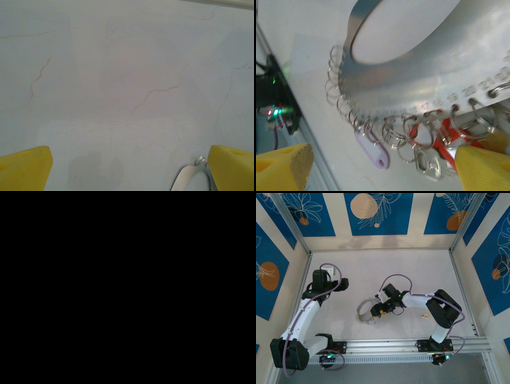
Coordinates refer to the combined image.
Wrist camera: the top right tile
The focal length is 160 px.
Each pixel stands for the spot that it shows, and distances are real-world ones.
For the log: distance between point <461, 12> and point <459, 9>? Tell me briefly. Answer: Roughly 0.2 centimetres.
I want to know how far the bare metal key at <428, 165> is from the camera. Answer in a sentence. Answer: It's about 11.4 centimetres away.
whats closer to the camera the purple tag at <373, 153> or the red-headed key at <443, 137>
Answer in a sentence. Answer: Pretty sure it's the red-headed key.
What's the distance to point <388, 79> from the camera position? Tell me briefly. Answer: 13.0 centimetres, roughly.
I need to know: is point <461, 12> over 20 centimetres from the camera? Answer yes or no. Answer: No
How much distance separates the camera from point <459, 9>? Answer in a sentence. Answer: That's 9.0 centimetres.
